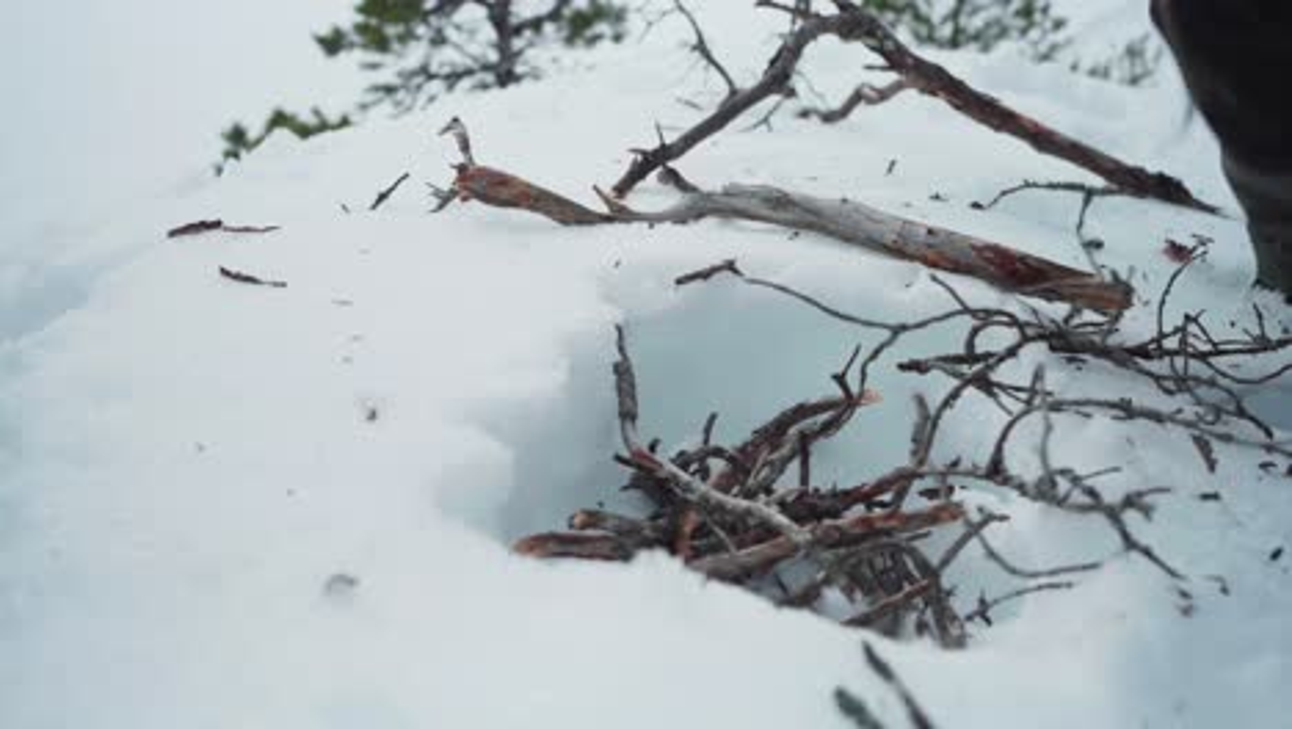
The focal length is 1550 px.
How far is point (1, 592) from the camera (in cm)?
117.1
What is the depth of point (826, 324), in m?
1.501
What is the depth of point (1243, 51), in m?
1.346
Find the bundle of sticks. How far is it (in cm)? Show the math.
Pixel: (774, 517)
Opposite edges: (520, 539), (945, 561)
Apparent span = √((945 − 520)² + (561 − 539)²) = 426 px
Real span ≈ 34.4 cm
Distance from the camera = focal length × real span / apparent span = 1550 × 34.4 / 426 = 125.2 cm
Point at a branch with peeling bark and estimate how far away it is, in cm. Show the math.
Pixel: (810, 219)
Opposite edges: (456, 169), (1130, 291)
Apparent span = √((1130 − 456)² + (291 − 169)²) = 685 px
Real span ≈ 71.3 cm
Distance from the camera = focal length × real span / apparent span = 1550 × 71.3 / 685 = 161.3 cm
